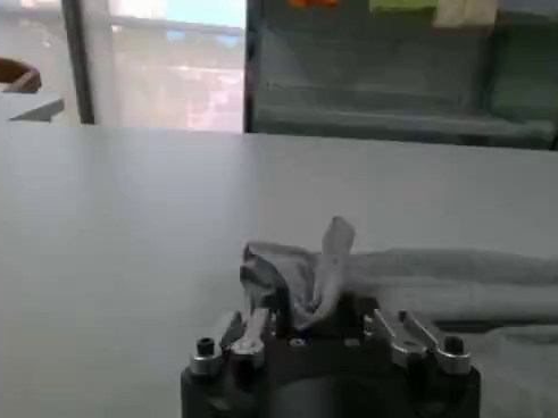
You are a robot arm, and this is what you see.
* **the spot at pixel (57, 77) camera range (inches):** 64.9
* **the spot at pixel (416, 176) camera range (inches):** 18.4
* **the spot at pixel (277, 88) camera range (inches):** 56.0
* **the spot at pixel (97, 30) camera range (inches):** 61.6
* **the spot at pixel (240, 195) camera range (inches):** 14.8
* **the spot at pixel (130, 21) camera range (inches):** 61.0
